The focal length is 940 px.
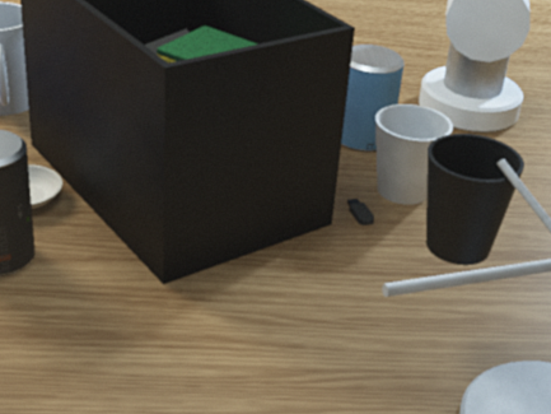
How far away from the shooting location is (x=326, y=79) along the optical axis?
878mm

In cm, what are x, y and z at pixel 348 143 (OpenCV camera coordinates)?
(8.6, -7.6, 111.9)

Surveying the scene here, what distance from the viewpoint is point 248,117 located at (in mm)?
845

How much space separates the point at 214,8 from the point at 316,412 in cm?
49.3

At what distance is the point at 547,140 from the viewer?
118.0 cm

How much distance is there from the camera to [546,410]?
2.477 ft

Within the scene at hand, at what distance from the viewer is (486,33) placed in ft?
3.683

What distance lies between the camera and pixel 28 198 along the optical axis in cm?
86.2

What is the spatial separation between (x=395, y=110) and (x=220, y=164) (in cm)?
26.8

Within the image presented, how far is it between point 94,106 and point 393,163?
317 millimetres

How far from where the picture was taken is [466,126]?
117.9 cm

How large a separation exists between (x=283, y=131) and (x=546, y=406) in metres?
0.336

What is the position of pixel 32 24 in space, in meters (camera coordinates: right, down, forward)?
(-0.250, -0.188, 0.980)

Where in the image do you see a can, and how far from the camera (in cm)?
(369,93), 107.6 cm

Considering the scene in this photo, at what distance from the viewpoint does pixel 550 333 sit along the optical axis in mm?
859
